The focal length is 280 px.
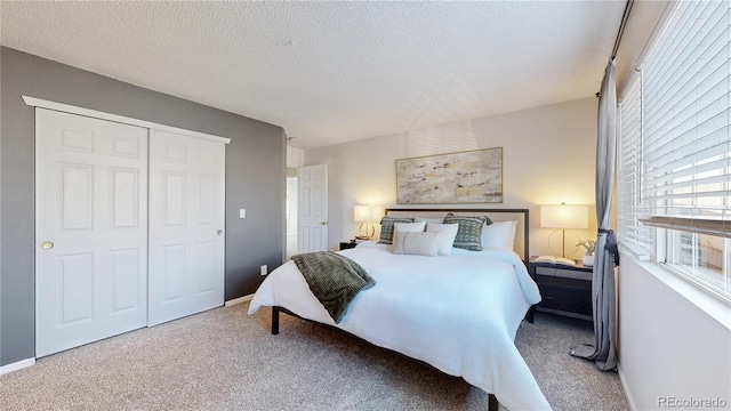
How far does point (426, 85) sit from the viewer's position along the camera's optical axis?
8.81ft

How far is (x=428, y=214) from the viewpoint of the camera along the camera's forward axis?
13.1 feet

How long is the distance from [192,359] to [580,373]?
2890 mm

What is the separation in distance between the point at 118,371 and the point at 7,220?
1395 millimetres

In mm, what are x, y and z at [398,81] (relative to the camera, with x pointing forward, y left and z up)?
(2609, -308, 1172)

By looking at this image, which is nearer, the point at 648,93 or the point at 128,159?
the point at 648,93

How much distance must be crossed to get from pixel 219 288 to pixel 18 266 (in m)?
1.60

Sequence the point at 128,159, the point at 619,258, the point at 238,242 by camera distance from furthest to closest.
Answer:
1. the point at 238,242
2. the point at 128,159
3. the point at 619,258

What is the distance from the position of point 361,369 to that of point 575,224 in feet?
8.23

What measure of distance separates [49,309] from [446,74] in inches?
152

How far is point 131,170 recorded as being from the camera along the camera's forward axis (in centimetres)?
267

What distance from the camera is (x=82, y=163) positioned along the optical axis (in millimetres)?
2387

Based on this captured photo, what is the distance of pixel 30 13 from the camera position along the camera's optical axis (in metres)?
1.71

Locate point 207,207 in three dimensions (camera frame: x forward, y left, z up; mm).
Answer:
(3223, 1847, -20)

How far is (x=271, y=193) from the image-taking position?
12.8 ft

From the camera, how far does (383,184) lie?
4559 mm

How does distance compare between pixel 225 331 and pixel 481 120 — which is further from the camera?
pixel 481 120

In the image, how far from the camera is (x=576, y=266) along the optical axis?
270 cm

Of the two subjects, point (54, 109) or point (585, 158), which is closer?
point (54, 109)

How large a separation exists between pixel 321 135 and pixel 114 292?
10.5ft

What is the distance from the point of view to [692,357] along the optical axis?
0.92m

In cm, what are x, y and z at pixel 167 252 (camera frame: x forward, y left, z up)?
(291, 209, -50)

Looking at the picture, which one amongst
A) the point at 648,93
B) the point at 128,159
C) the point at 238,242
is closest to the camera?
the point at 648,93
